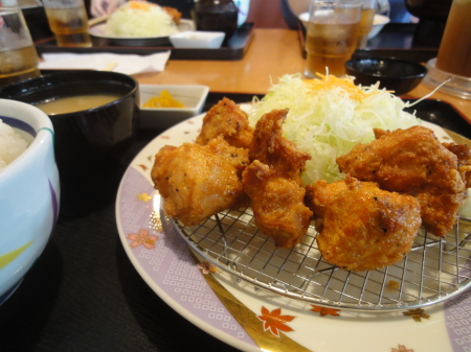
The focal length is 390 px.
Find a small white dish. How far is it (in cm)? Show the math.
Pixel: (373, 31)
Edge pixels: (298, 18), (388, 22)
Apparent size = √((388 − 298)² + (22 − 18)²) = 90 px
Physical size ≈ 13.7 cm
Distance from the camera = focal length × physical size ÷ apparent size = 390 × 13.7 ÷ 90 = 59.4 cm
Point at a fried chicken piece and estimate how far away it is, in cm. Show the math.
Pixel: (412, 172)
Edge pixels: (357, 144), (461, 203)
Apparent size = √((461 − 357)² + (203 − 144)²) = 120 px
Physical size ≈ 7.8 cm
Distance from the camera = focal length × physical size ÷ apparent size = 390 × 7.8 ÷ 120 = 25.4 cm
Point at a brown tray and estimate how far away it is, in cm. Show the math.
Pixel: (217, 54)
Edge pixels: (37, 48), (248, 46)
Apparent size = √((248 − 37)² + (48 − 46)²) = 211 px
Physical size ≈ 32.5 cm
Distance from the camera = focal length × physical size ÷ apparent size = 390 × 32.5 ÷ 211 = 60.1 cm
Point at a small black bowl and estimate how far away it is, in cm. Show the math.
Pixel: (386, 73)
Edge pixels: (345, 68), (423, 77)
Apparent size = √((423 − 345)² + (77 − 68)²) = 79 px
Physical size ≈ 8.8 cm
Distance from the camera = focal length × physical size ÷ apparent size = 390 × 8.8 ÷ 79 = 43.4 cm
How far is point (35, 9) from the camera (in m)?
0.676
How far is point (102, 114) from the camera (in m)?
0.296
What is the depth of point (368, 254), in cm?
23.7
